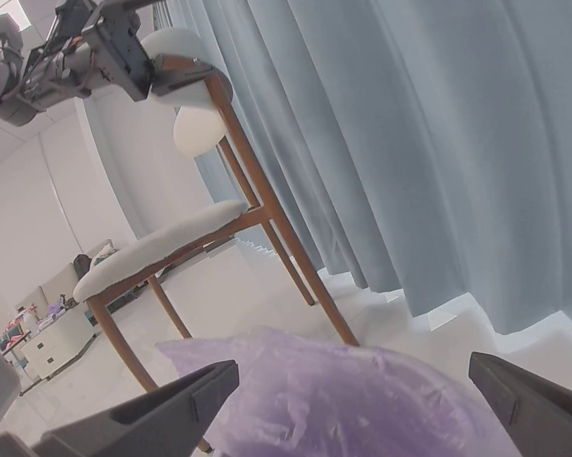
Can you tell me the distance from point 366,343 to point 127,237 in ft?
11.218

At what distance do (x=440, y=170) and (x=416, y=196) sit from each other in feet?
0.221

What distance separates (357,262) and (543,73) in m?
0.612

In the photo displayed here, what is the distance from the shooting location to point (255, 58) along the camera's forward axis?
657mm

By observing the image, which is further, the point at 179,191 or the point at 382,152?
the point at 179,191

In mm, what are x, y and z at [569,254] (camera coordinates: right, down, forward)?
(414, 36, 220)

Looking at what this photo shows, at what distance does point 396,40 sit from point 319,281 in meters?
0.461

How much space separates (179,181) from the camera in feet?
11.247

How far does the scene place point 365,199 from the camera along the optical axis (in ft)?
1.865

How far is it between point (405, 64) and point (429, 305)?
1.622 ft

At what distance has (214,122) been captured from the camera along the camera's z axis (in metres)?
0.654

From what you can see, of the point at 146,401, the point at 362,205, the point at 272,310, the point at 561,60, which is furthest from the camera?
the point at 272,310

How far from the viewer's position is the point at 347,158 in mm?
551

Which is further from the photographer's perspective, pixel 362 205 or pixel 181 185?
pixel 181 185

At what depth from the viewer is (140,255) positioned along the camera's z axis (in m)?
0.406

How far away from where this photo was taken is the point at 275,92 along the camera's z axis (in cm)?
66.0

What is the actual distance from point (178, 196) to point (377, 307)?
335.5cm

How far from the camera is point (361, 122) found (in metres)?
0.420

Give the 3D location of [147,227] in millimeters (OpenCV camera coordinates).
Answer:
(-1942, -29, 3458)

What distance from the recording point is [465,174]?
27.4 cm

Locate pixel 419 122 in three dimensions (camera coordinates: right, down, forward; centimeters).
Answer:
(22.7, -19.4, 38.5)

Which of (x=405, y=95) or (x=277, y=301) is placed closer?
(x=405, y=95)

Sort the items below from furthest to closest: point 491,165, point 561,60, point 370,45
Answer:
point 370,45 → point 491,165 → point 561,60
